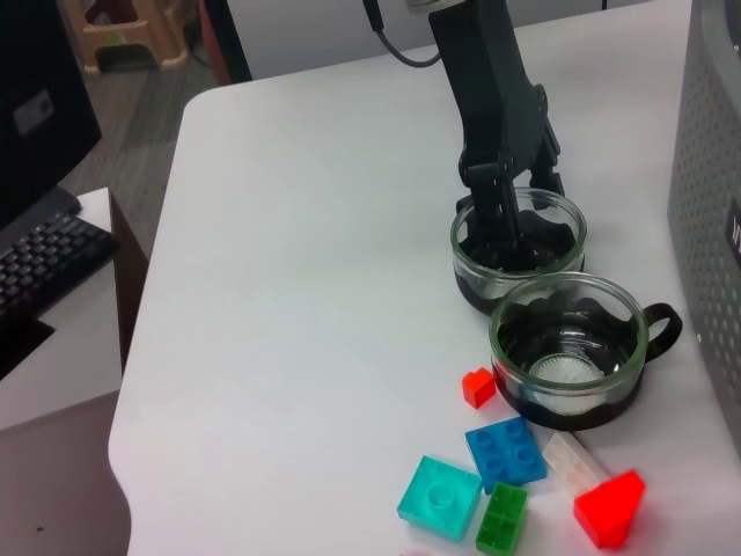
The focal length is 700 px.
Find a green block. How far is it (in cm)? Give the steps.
Pixel: (503, 520)
Edge pixels: (484, 514), (520, 526)
Apparent size = √((520 − 484)² + (526 − 514)²) = 38 px
Actual size ≈ 1.7 cm
Depth = focal length × actual size / apparent size = 700 × 1.7 / 38 = 31.3 cm
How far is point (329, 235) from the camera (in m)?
0.498
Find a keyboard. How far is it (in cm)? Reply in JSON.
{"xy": [44, 265], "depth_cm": 80.7}
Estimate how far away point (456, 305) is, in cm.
43.1
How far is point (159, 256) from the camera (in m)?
0.516
